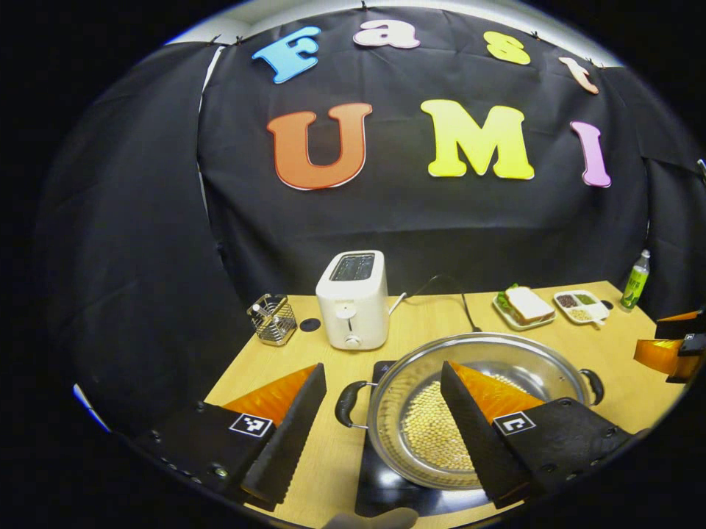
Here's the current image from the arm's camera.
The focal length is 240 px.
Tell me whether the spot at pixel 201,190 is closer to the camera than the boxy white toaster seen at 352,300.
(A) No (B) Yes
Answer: A
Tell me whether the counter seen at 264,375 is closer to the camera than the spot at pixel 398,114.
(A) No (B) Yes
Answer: B
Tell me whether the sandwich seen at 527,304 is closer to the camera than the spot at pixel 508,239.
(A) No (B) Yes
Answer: B
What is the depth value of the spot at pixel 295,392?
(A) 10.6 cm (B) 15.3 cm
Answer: A
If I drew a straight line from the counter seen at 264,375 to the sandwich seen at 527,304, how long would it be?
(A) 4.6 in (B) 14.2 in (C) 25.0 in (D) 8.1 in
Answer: C
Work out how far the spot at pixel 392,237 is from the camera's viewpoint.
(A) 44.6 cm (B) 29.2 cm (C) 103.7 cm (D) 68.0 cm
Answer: D
